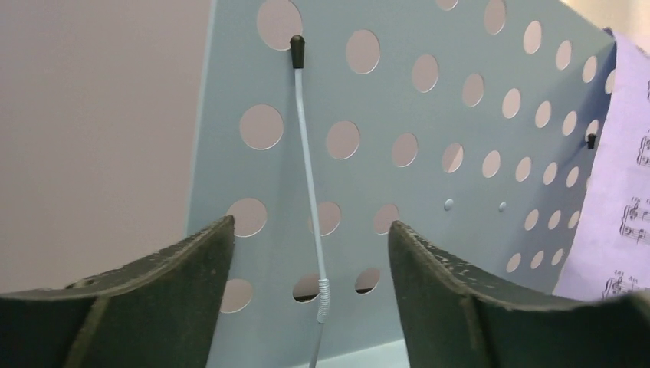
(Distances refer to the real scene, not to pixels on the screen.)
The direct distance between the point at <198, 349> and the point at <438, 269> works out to 8.1 centimetres.
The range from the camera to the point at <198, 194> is 14.3 centimetres.
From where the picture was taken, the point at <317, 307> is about 19.5 centimetres away.
